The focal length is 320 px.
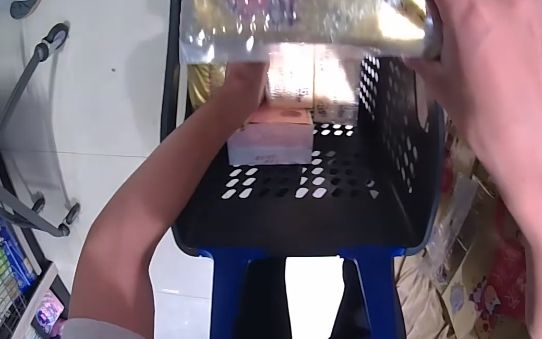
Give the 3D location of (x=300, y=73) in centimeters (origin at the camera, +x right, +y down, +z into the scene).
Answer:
(5.5, -18.1, 58.9)

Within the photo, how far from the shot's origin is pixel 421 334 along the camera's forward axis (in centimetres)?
66.7

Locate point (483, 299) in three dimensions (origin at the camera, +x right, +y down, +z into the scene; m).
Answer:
(0.363, 0.229, 0.437)

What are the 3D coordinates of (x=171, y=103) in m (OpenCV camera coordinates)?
(-0.140, -0.091, 0.432)

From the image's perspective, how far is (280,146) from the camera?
1.912 ft

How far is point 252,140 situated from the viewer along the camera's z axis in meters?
0.56

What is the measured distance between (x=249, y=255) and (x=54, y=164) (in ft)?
3.72

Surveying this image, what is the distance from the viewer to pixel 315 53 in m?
0.58

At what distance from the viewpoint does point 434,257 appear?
0.64 m

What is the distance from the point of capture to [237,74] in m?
0.39

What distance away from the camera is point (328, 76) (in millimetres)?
601

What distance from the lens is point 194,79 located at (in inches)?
18.45

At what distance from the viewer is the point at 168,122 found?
1.396ft
